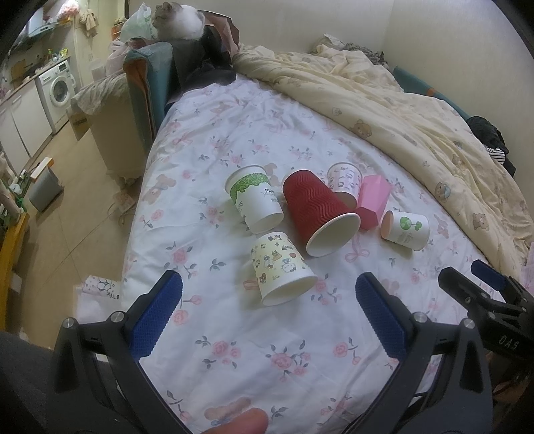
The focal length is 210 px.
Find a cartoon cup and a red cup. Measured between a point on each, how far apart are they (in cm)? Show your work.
Cartoon cup: at (284, 276), depth ≈ 20.2 cm
Red cup: at (325, 223), depth ≈ 24.0 cm
Gap in the image plane ≈ 7.4 cm
Depth gap = 24.0 - 20.2 = 3.8 cm
Straight-line distance = √(gap in the image plane² + depth gap²) = √(7.4² + 3.8²) = 8.3 cm
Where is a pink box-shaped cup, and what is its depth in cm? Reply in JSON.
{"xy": [375, 189], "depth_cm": 33.4}
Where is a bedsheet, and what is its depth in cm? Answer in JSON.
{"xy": [308, 361], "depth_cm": 19.6}
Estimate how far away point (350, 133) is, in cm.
53.4
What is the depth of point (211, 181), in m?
0.342
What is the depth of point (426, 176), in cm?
41.0
